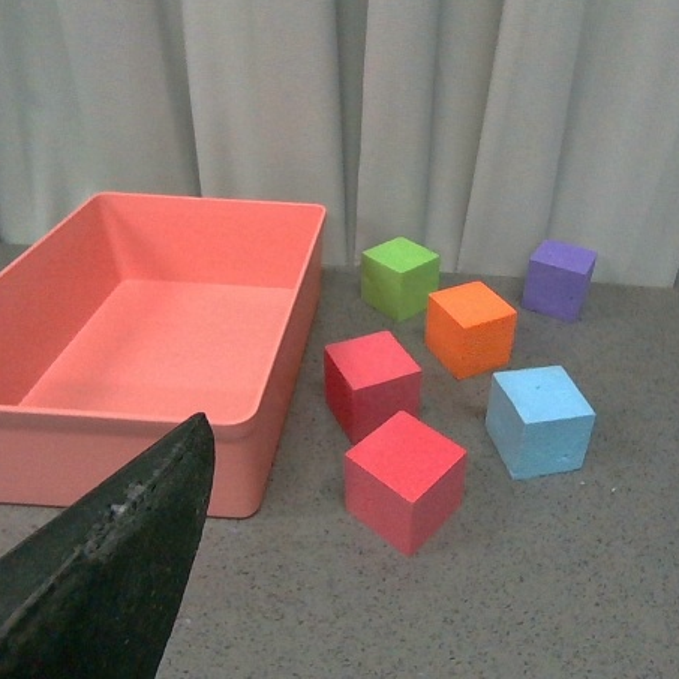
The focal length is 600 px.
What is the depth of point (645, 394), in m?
0.559
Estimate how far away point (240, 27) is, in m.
0.597
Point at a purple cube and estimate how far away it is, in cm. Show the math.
Pixel: (559, 267)
Opposite edges: (549, 315), (566, 244)
Span in the image = sqrt((566 - 549)^2 + (315 - 244)^2) = 73 px
Real span: about 8.1 cm
Distance from the camera = focal length * real span / span in the image = 600 * 8.1 / 73 = 66.6 cm
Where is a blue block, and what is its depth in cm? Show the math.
Pixel: (540, 420)
Opposite edges: (534, 367), (546, 473)
Span in the image = sqrt((546 - 534)^2 + (473 - 367)^2) = 107 px
Real span: about 8.3 cm
Distance from the camera = focal length * real span / span in the image = 600 * 8.3 / 107 = 46.5 cm
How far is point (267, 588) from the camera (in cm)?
37.6
